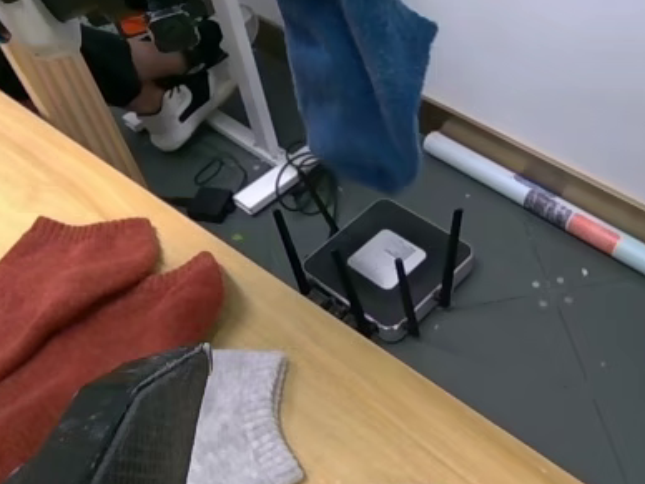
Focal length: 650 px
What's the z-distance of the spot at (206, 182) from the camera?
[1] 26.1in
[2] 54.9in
[2]

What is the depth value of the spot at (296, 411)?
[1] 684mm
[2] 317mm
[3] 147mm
[2]

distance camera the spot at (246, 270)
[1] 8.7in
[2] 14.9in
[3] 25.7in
[2]

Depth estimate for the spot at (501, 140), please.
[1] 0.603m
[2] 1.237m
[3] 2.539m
[2]

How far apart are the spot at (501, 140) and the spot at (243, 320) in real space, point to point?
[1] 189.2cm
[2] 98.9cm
[2]

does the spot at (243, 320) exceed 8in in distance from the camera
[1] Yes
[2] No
[1]

